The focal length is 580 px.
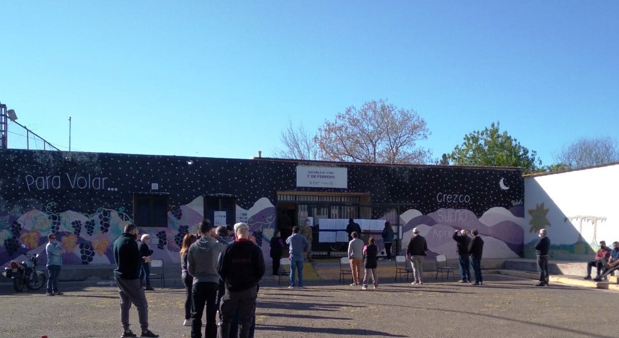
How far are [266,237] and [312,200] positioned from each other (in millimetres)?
2501

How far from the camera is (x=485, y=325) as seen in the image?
1046 cm

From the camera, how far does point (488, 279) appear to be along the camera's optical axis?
1989 centimetres

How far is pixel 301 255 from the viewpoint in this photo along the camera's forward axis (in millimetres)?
16284

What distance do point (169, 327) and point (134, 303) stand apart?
1.47m

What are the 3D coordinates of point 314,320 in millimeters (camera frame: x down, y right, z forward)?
(2835, 95, 10857)

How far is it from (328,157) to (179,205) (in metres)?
23.6

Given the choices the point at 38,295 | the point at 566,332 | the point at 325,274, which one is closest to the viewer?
the point at 566,332

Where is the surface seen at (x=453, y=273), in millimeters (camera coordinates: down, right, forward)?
(3612, 4968, 19898)

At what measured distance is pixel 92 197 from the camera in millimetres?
20738

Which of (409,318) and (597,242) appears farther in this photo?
(597,242)

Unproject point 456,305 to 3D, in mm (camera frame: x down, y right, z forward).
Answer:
(3072, 3320, 13006)

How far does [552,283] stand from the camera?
1817cm

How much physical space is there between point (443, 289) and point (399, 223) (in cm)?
746

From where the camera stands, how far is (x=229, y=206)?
22.0 m

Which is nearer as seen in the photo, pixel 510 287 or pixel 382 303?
pixel 382 303

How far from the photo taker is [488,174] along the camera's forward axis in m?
24.8

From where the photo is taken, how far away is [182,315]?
11.3 meters

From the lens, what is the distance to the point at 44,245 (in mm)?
20285

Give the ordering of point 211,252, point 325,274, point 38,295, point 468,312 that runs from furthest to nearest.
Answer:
point 325,274
point 38,295
point 468,312
point 211,252

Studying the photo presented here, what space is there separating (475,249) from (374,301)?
524 cm

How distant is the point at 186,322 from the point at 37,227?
12.7 meters

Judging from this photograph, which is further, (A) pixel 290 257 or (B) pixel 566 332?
(A) pixel 290 257
